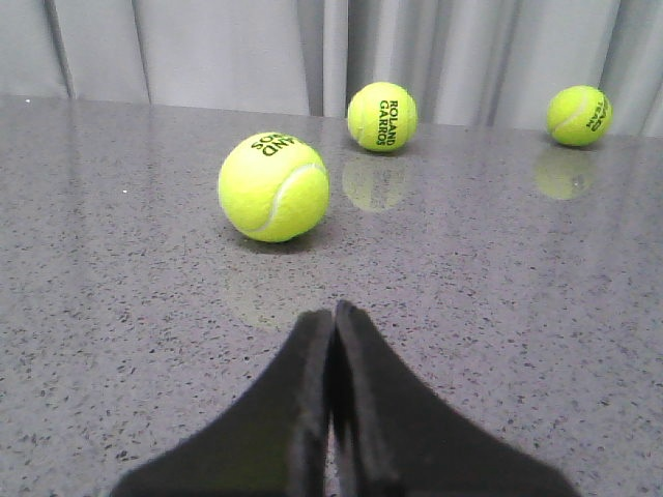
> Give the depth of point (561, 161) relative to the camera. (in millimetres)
523 mm
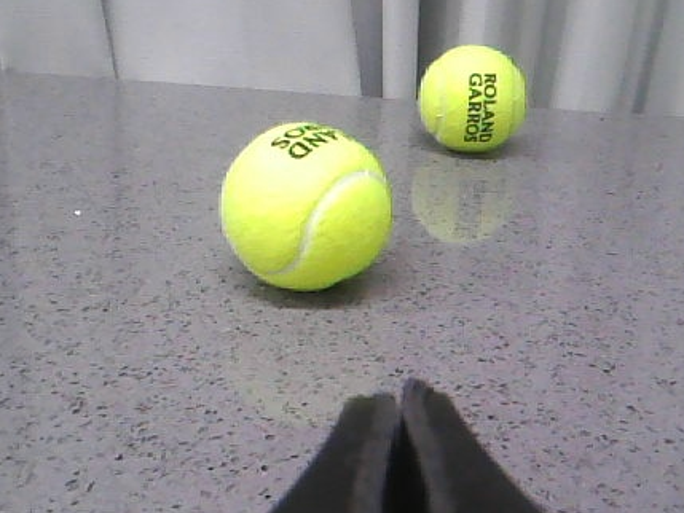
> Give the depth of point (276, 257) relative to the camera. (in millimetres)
297 mm
